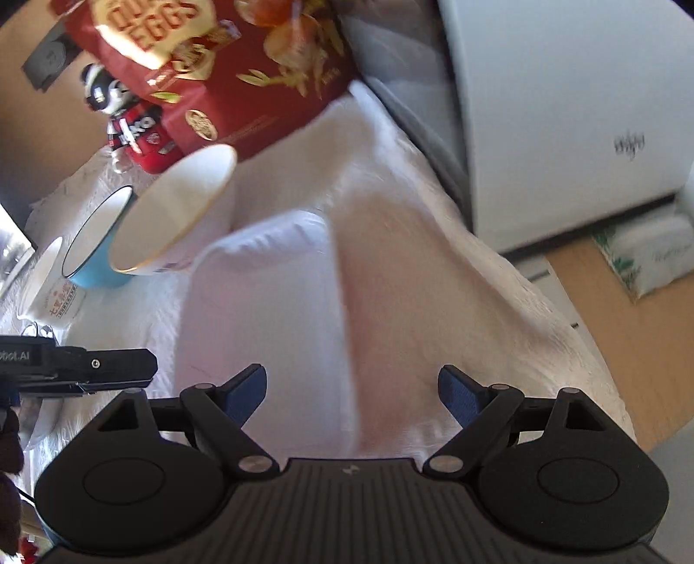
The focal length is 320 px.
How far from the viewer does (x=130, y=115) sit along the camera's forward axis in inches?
11.12

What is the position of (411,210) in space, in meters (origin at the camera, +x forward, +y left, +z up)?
(0.208, -0.040, 0.054)

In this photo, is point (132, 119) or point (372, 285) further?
point (132, 119)

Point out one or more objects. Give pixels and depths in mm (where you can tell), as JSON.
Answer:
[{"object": "small figurine", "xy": [126, 122], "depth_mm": 287}, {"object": "red snack bag", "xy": [208, 65], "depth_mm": 253}, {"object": "wooden floor", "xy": [607, 330], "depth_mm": 146}, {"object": "printed white bowl", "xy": [48, 282]}, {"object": "gold-rimmed bowl", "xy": [174, 208], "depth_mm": 290}]

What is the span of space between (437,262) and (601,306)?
0.361 feet

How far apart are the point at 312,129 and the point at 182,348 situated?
10.89 inches

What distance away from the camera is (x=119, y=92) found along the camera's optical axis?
24.7 centimetres

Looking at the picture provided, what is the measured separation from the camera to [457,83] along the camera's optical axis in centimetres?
9.1

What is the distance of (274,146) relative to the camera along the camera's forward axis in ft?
1.164

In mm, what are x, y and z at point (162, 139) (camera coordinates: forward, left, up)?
(319, 235, 189)

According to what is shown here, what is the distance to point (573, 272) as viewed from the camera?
0.560ft

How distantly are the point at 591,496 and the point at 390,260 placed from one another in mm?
177

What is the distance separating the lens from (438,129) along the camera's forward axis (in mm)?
158

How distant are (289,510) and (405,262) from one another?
170 millimetres

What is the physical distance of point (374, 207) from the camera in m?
0.227

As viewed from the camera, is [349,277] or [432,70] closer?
[432,70]

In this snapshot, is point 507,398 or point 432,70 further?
point 432,70

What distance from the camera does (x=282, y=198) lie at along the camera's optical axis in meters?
0.292
